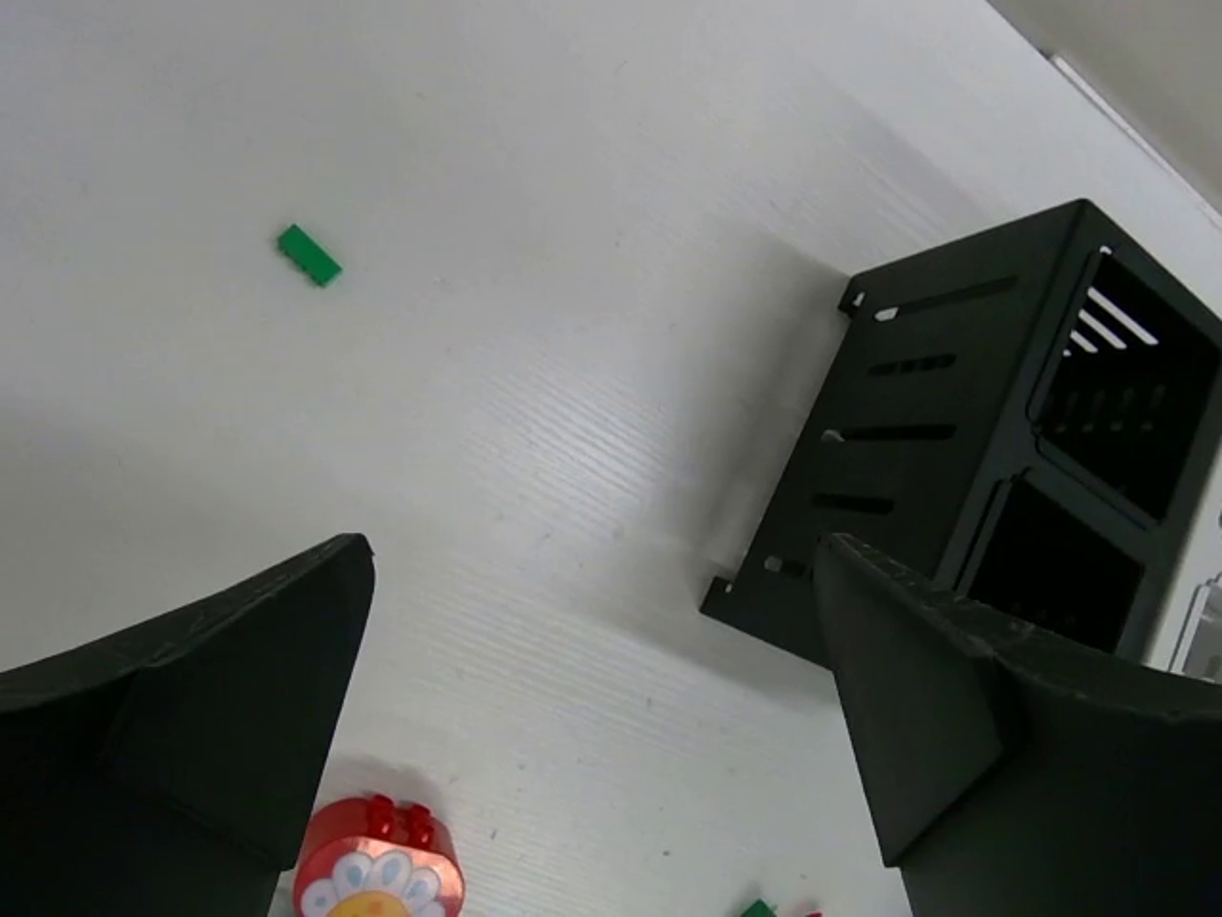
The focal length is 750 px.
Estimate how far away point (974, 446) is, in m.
0.253
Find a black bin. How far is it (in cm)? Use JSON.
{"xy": [993, 440], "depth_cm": 24.9}
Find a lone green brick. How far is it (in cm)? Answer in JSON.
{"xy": [308, 255], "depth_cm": 29.1}
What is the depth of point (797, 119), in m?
0.373
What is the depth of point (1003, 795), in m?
0.079
